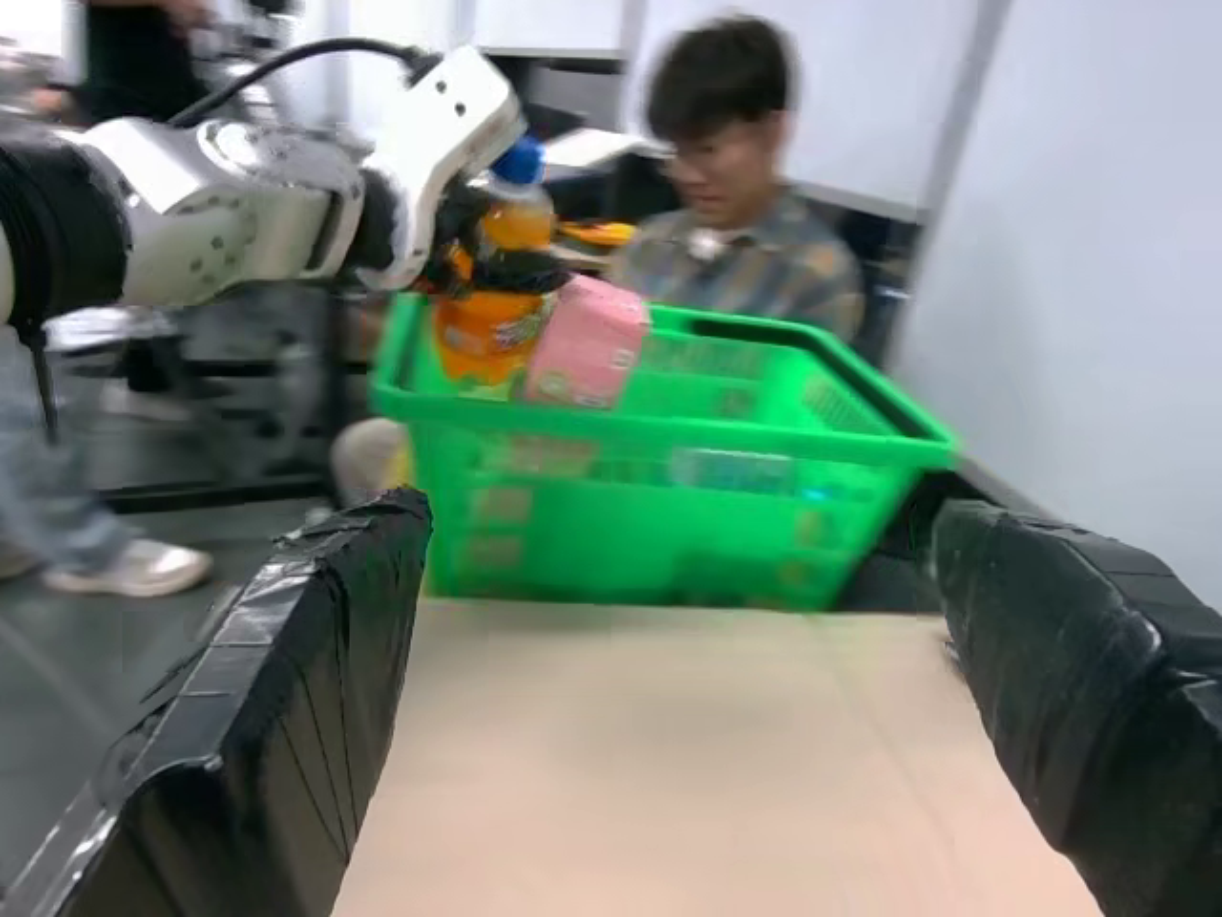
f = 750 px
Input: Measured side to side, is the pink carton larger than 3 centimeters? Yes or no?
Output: yes
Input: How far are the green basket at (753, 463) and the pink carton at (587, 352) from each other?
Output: It's about 15.2 centimeters.
